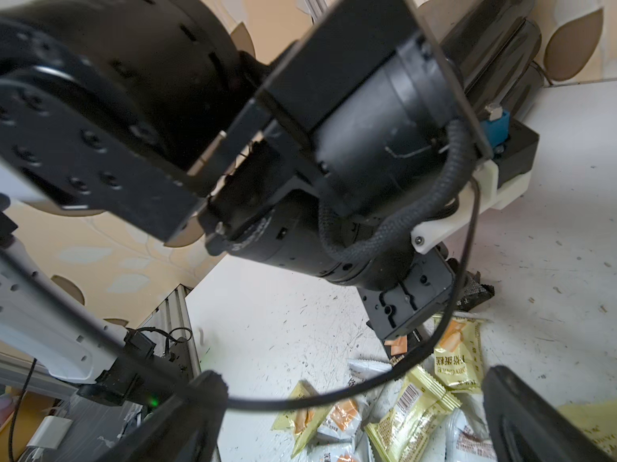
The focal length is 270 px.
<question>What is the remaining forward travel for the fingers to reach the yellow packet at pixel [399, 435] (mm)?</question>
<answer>About 72 millimetres.</answer>
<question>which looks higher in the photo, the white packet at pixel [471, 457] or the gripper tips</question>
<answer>The gripper tips.</answer>
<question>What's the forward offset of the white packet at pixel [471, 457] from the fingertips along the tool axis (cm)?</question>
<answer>About 5 centimetres.</answer>
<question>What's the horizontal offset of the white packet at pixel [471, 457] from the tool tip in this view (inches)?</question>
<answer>4 inches to the right.</answer>
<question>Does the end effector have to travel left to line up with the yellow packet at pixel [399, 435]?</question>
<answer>Nope.</answer>
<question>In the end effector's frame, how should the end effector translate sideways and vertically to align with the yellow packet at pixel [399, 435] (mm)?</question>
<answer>44 millimetres to the right, then 159 millimetres down.</answer>
